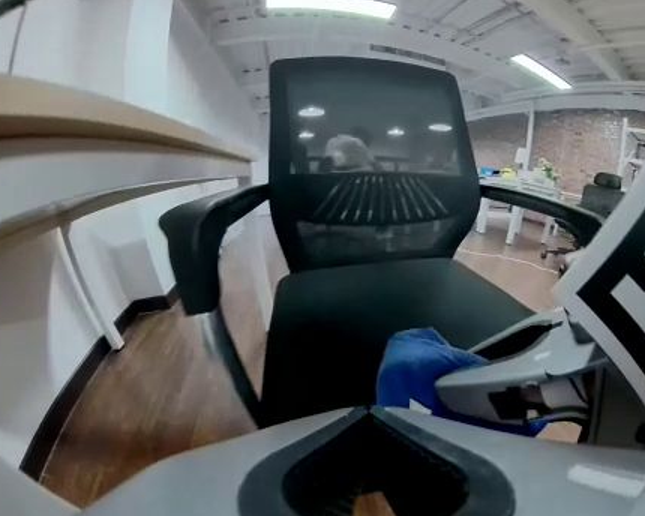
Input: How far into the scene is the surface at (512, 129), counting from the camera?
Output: Roughly 3747 mm
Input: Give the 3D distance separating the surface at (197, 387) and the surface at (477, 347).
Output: Roughly 981 mm
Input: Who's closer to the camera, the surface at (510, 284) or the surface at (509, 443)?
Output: The surface at (509, 443)
